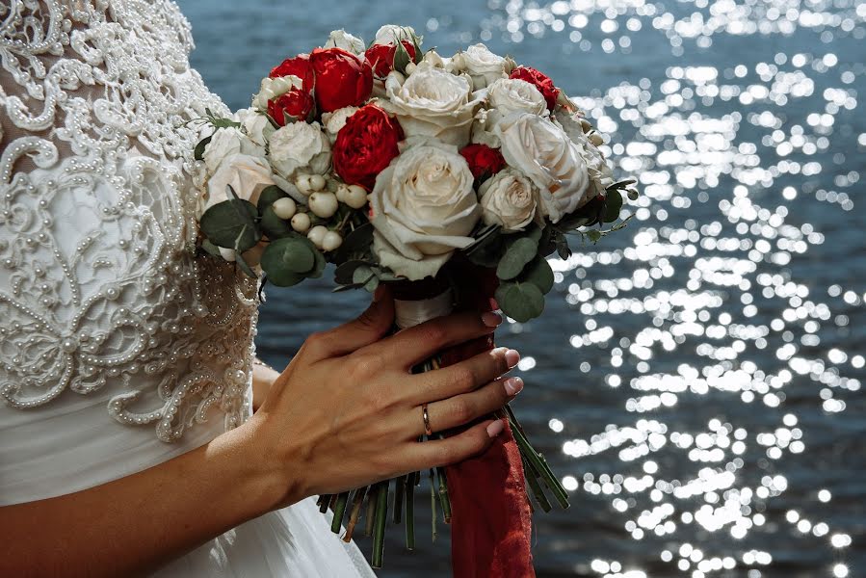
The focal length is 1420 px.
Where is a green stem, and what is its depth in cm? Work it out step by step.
Pixel: (380, 523)
Endpoints: (377, 567), (384, 481)
Span in the image = sqrt((384 - 377)^2 + (567 - 481)^2) = 86 px
Physical span: about 5.7 cm
Distance = focal length * physical span / span in the image = 1420 * 5.7 / 86 = 94.1 cm
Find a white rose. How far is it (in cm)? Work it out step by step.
Pixel: (423, 209)
Endpoints: (404, 275), (442, 144)
Span in the image = sqrt((442 - 404)^2 + (275 - 144)^2) = 136 px
Physical span: about 7.9 cm
Distance = focal length * physical span / span in the image = 1420 * 7.9 / 136 = 82.5 cm
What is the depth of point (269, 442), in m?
0.875
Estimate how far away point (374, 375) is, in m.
0.864
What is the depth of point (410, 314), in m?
0.892
